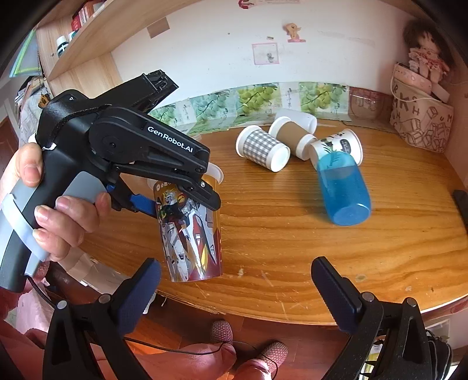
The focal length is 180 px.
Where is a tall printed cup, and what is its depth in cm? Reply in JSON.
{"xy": [189, 227], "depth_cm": 15.9}
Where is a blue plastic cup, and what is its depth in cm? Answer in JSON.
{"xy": [345, 193], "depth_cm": 20.1}
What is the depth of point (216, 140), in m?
0.466
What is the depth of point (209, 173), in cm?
18.4
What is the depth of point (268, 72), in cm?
41.5
